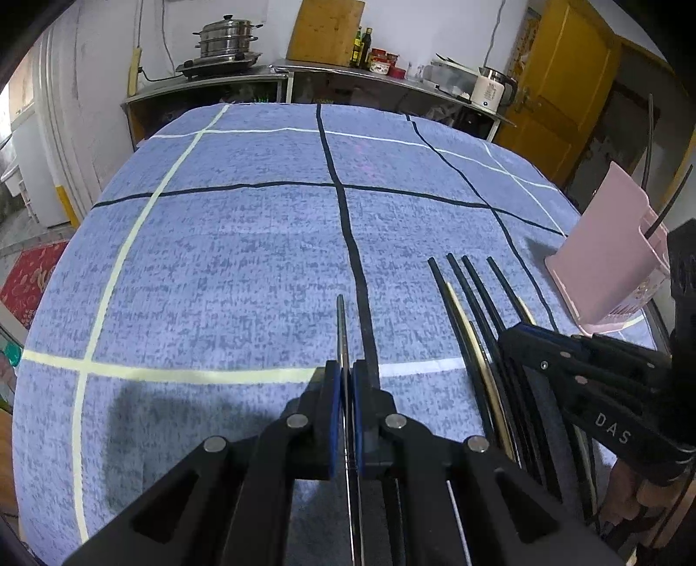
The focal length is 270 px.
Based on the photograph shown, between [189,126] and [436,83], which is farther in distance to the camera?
[436,83]

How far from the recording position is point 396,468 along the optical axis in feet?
0.215

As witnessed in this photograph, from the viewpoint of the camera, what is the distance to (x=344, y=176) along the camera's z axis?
0.231 meters

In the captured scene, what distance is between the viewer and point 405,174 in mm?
257

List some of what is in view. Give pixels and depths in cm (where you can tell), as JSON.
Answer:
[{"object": "kettle", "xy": [491, 89]}, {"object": "thin metal chopstick", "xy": [340, 322], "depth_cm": 14.3}, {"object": "steel counter", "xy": [278, 72], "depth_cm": 74.0}, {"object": "steamer pot", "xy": [224, 39]}, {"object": "yellow door", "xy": [565, 87]}, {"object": "desk", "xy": [217, 261], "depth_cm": 15.1}]

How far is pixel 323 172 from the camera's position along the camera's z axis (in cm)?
23.0

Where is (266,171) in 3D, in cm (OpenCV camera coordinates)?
(-7.1, -11.6, 21.7)

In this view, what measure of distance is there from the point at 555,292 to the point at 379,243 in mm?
180

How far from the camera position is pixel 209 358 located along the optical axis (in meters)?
0.117

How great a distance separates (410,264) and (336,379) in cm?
10.5

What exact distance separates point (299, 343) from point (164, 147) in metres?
0.305

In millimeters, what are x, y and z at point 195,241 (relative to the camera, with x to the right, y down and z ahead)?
(-99, -38, 156)

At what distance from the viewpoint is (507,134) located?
3.559 feet

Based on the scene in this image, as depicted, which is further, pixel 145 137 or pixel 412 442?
pixel 145 137

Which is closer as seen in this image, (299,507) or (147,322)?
(299,507)

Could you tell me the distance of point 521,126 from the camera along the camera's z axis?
3.382ft

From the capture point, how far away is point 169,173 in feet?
0.658

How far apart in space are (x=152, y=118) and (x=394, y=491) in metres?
1.456
